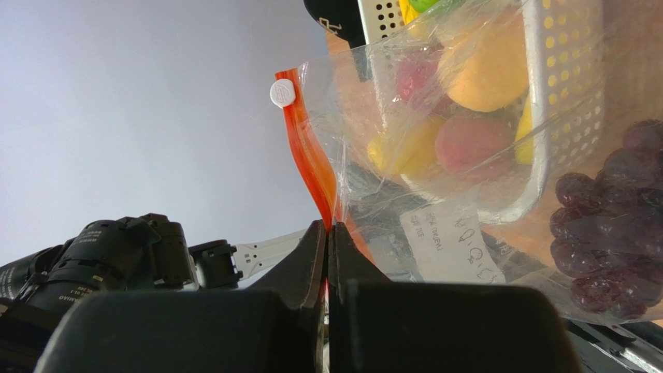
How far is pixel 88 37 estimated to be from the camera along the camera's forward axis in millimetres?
739

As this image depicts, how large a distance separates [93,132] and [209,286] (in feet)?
1.711

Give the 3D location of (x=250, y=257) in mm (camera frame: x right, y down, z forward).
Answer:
(-141, 133, 618)

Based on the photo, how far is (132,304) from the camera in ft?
0.109

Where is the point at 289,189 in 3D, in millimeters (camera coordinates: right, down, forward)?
(-110, 12, 973)

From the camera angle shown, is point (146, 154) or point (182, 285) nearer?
point (182, 285)

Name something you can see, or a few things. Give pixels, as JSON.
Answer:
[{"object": "bag", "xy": [436, 226]}]

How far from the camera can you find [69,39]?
73.2 centimetres

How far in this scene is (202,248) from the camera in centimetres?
59.7

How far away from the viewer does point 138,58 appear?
77.5 centimetres

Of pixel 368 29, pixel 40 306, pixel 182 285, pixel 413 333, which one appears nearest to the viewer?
pixel 413 333

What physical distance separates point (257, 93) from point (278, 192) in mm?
281

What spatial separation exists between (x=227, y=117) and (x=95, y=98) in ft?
0.995

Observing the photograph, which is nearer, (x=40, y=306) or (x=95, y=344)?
(x=95, y=344)

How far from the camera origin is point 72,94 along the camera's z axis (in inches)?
30.15

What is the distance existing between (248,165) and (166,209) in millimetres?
250

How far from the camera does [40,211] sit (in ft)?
2.702

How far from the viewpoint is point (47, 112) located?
0.765 metres
